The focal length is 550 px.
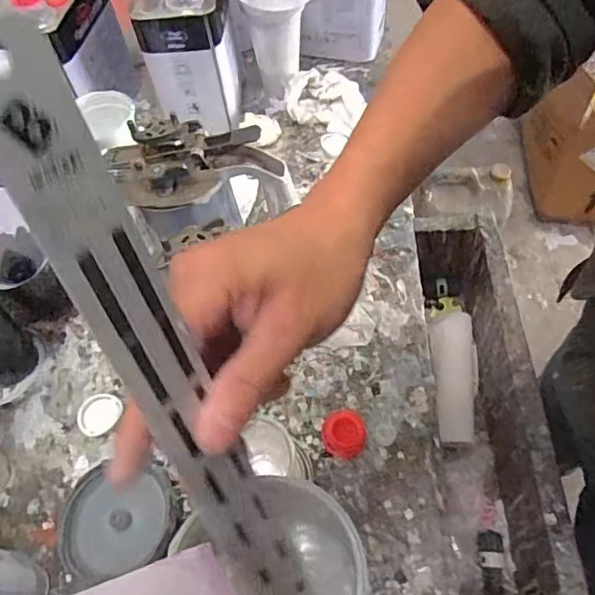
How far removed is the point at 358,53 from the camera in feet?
2.821

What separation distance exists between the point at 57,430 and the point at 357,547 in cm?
40.6

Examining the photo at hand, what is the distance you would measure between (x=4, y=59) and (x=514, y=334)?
0.695 meters

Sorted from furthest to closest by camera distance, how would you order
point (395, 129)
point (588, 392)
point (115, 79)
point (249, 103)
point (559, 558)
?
1. point (249, 103)
2. point (115, 79)
3. point (559, 558)
4. point (588, 392)
5. point (395, 129)

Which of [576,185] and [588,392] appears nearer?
[588,392]

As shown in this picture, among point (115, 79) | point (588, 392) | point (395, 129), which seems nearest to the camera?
point (395, 129)

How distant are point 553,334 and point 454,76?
1.324 m

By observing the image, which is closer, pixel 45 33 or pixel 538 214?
pixel 45 33

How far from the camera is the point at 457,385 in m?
0.795

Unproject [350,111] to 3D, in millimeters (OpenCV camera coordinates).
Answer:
(75, -262, 758)

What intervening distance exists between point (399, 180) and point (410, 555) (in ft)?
1.182

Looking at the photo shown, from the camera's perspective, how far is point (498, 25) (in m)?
0.299

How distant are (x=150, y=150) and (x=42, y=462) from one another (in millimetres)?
328

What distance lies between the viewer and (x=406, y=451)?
1.739 feet

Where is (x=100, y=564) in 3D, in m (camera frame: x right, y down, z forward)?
(-0.165, 0.224, 0.474)

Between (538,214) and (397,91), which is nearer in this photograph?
(397,91)

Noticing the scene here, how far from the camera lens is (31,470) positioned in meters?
0.553

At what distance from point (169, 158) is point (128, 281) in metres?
0.385

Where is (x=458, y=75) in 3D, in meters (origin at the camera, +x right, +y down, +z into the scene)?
(0.088, -0.122, 0.293)

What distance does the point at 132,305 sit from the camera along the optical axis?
0.619 feet

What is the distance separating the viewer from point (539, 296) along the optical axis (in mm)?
1528

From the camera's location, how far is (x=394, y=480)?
52.1cm

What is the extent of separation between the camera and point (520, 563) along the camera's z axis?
25.26 inches
